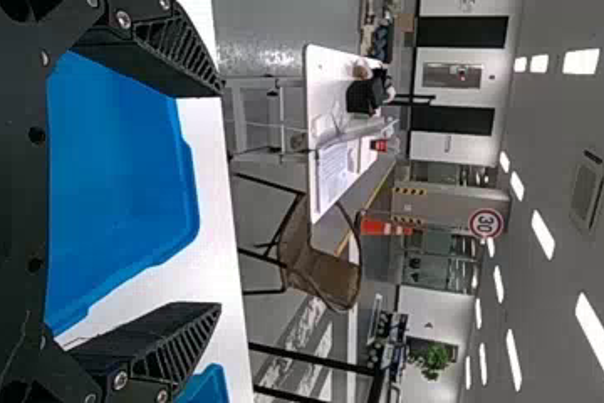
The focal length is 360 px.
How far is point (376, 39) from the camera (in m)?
4.864
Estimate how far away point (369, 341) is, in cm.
809.2
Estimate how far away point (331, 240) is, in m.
4.418
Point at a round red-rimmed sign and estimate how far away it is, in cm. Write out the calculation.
Position in the image: (485, 219)
Opposite edges: (470, 223), (504, 223)
Size in pixels = 504 − 470 = 34 px
Real size ≈ 44.1 cm
Depth = focal length × real size ÷ size in pixels = 360 × 44.1 ÷ 34 = 466.9 cm
